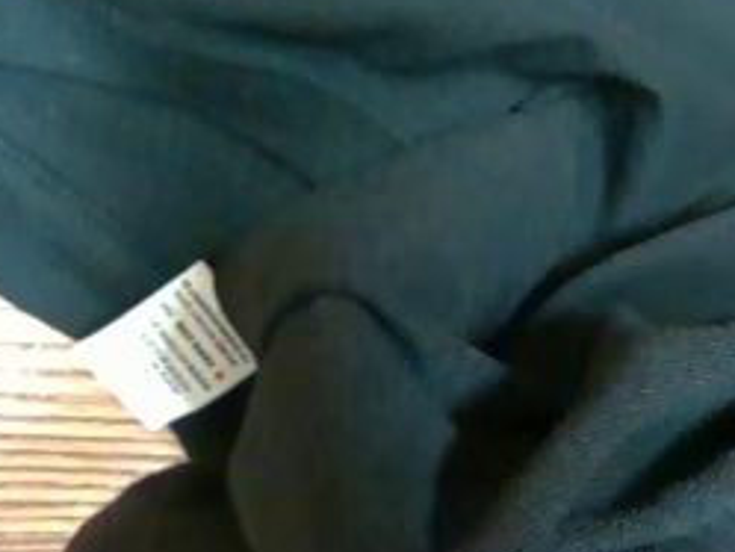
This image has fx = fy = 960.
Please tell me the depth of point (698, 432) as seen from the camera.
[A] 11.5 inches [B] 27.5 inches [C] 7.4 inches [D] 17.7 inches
[C]
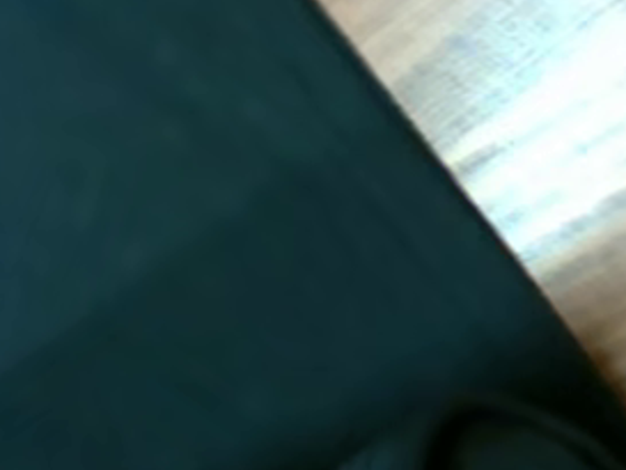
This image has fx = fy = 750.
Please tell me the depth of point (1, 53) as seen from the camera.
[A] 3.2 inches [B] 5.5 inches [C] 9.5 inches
[C]
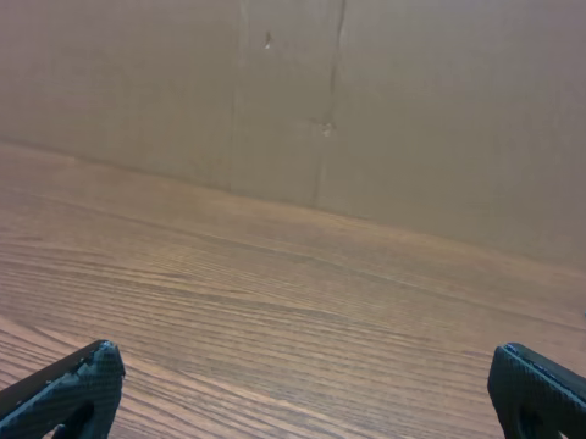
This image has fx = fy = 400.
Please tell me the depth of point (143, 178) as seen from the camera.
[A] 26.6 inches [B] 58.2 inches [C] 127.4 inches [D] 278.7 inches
[A]
